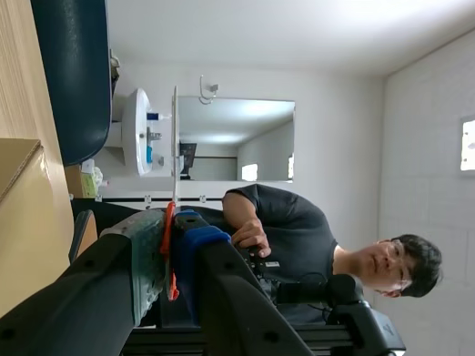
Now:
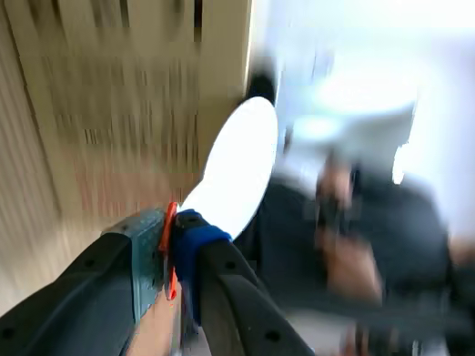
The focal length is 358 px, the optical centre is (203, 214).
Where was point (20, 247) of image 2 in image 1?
out of view
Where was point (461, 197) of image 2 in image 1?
[343, 194]
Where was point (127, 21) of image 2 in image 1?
out of view
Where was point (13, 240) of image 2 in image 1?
out of view
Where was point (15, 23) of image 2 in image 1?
out of view
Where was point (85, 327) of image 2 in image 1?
on the gripper
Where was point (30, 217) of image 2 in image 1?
out of view
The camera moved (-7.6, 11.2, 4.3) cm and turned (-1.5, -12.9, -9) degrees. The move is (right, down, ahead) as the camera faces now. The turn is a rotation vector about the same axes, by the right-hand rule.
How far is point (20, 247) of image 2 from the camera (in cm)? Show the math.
In image 1: out of view, so can't triangulate
Estimated depth ≈ 18.0 cm
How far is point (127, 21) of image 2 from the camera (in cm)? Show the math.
In image 1: out of view, so can't triangulate
Estimated depth ≈ 13.2 cm
